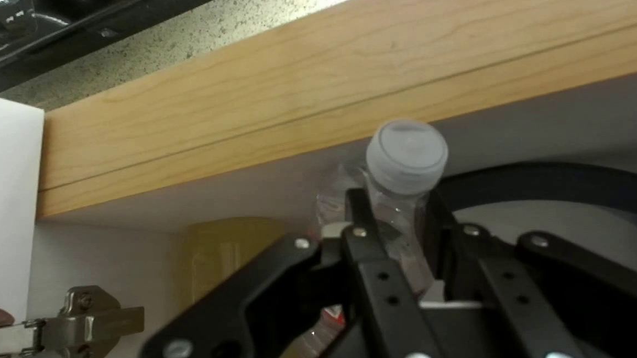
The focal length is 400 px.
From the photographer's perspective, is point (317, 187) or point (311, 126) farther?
point (317, 187)

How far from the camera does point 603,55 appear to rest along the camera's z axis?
0.136 meters

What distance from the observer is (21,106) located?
236 mm

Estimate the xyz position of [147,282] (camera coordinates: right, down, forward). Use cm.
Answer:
(-12.2, 7.5, 29.1)

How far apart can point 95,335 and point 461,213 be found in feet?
0.739

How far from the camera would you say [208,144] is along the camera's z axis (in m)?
0.199

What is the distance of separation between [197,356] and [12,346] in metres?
0.183

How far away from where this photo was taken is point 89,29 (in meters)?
0.609

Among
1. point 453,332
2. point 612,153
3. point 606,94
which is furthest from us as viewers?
point 612,153

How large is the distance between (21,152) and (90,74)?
0.516 m

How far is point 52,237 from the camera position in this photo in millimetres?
245

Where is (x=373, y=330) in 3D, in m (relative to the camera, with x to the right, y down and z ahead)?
(0.011, 0.030, 0.079)

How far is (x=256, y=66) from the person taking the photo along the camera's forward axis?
0.192m

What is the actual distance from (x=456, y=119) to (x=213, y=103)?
11.5 cm

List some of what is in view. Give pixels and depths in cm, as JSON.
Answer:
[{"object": "open top cabinet", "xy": [309, 105], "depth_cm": 17.8}, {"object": "dark-rimmed round dish", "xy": [550, 182], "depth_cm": 22.5}, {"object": "bottle", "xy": [407, 157], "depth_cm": 14.8}]

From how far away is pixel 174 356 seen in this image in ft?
0.262

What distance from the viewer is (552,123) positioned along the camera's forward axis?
0.169 meters

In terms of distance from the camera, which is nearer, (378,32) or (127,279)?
(378,32)
